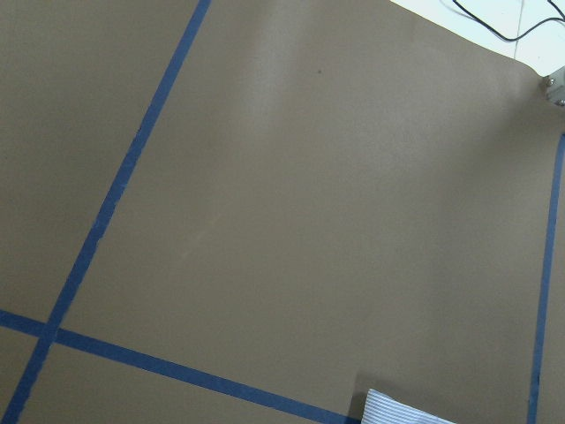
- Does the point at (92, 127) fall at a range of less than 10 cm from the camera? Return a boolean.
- false
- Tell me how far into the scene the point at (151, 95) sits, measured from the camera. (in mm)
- Somewhere near 337 mm.
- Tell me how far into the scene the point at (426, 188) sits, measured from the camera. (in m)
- It's about 0.39 m away.
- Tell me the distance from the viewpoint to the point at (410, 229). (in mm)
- Approximately 371 mm.
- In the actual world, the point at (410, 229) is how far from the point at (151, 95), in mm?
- About 251 mm, straight-line.
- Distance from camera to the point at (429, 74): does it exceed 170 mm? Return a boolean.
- true
